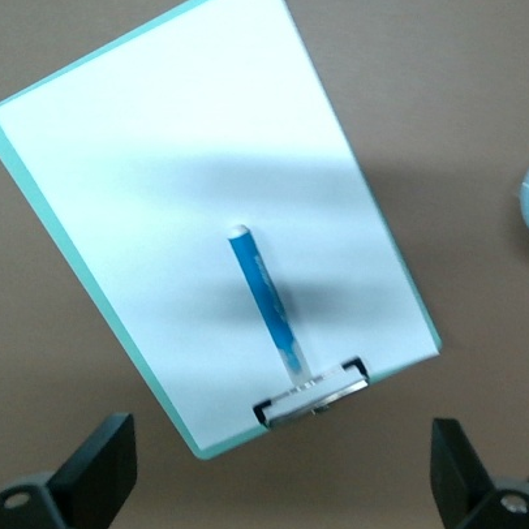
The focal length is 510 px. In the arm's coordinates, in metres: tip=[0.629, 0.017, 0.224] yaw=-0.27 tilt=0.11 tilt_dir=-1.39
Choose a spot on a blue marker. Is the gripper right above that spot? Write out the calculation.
Blue marker: pixel (244, 245)
Going straight down, the gripper lands at: (290, 265)
Gap right in the image ≈ -0.031 m
Gap up in the image ≈ 0.019 m
Image right, in the arm's axes = (cos(yaw), sin(yaw)) = (cos(-0.27), sin(-0.27)) = (0.964, -0.267)
Image up, in the arm's axes = (-sin(yaw), cos(yaw)) = (0.267, 0.964)
Move = gap right · image right + gap up · image up = -0.031 · (0.964, -0.267) + 0.019 · (0.267, 0.964) = (-0.025, 0.027) m
New position = tip + move = (0.629, 0.017) + (-0.025, 0.027) = (0.604, 0.044) m
Distance to move = √((-0.025)² + 0.027²) = 0.037 m
Lined up (within 0.02 m)? 0.037 ≥ 0.02, so no
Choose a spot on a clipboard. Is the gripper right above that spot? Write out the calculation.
Clipboard: pixel (194, 128)
Going straight down, the gripper lands at: (290, 265)
Gap right in the image ≈ -0.063 m
Gap up in the image ≈ 0.102 m
Image right, in the arm's axes = (cos(yaw), sin(yaw)) = (cos(-0.27), sin(-0.27)) = (0.964, -0.267)
Image up, in the arm's axes = (-sin(yaw), cos(yaw)) = (0.267, 0.964)
Move = gap right · image right + gap up · image up = -0.063 · (0.964, -0.267) + 0.102 · (0.267, 0.964) = (-0.033, 0.115) m
New position = tip + move = (0.629, 0.017) + (-0.033, 0.115) = (0.596, 0.132) m
Distance to move = √((-0.033)² + 0.115²) = 0.120 m
Lined up (within 0.02 m)? 0.120 ≥ 0.02, so no
